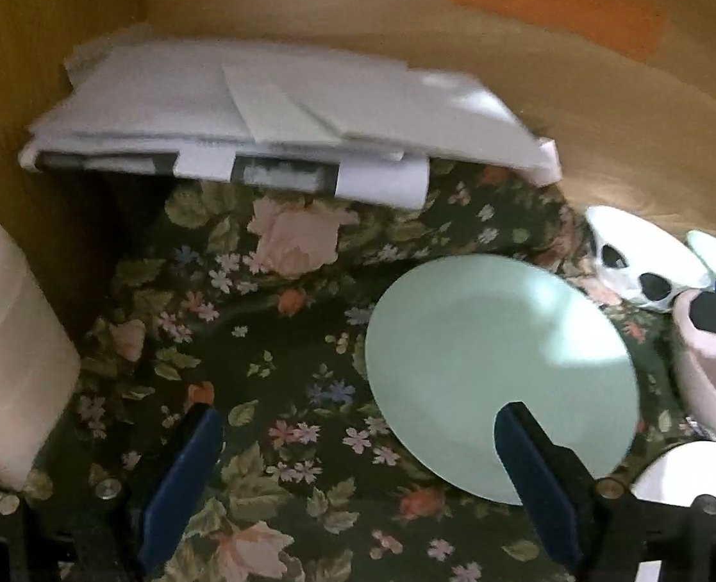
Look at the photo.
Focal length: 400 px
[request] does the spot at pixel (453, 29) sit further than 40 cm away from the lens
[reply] no
